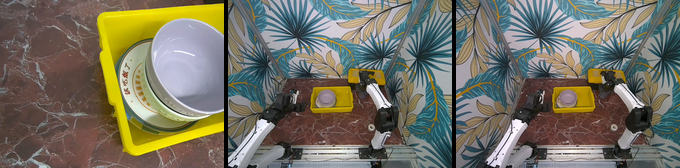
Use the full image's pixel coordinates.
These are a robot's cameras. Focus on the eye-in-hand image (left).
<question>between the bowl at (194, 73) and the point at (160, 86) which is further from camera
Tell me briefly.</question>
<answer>The bowl at (194, 73) is more distant.</answer>
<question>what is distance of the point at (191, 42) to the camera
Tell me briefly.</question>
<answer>Roughly 28.9 centimetres.</answer>
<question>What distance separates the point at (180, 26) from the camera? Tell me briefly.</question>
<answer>Approximately 27.2 centimetres.</answer>
